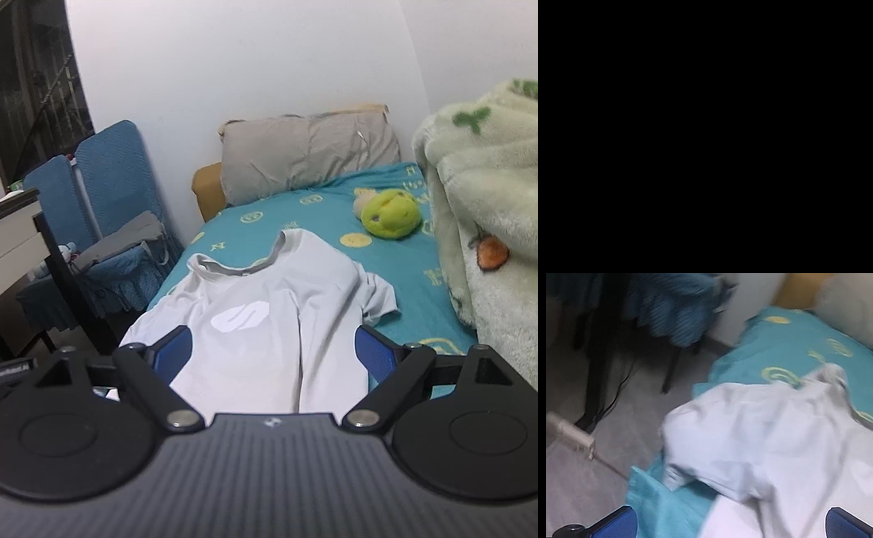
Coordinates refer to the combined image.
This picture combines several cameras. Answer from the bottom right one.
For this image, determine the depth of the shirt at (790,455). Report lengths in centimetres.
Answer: Approx. 34.7cm.
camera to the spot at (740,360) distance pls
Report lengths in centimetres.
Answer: Approx. 54.5cm.
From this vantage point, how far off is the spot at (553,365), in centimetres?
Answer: Approx. 97.2cm.
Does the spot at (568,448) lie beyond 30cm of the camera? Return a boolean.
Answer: True
